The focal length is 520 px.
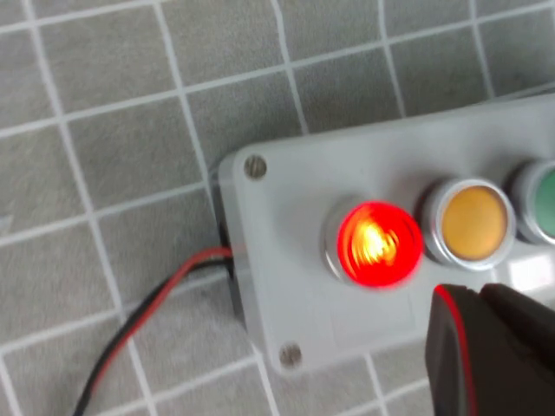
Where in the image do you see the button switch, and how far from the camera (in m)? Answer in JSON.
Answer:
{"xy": [380, 243], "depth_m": 0.149}

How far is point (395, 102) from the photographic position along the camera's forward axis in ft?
0.775

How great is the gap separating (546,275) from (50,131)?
0.187 meters

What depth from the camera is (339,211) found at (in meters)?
0.158

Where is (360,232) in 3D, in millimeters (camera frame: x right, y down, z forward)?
(25, 5, 149)

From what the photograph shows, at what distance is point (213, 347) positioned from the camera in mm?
217

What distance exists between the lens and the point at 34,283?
0.664 feet

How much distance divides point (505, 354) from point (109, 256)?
158 mm

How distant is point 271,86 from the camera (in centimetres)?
22.4

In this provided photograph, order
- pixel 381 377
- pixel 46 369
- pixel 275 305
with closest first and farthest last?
pixel 275 305, pixel 46 369, pixel 381 377

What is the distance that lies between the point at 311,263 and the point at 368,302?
0.87 inches

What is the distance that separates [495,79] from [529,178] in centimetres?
9.8

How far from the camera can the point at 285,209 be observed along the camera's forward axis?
157 millimetres

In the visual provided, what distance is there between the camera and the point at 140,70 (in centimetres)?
21.2

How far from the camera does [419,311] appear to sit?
0.168m

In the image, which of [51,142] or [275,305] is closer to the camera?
[275,305]

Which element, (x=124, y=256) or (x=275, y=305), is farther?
(x=124, y=256)

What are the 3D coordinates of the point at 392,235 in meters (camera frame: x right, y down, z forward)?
(0.034, 0.006, 0.149)
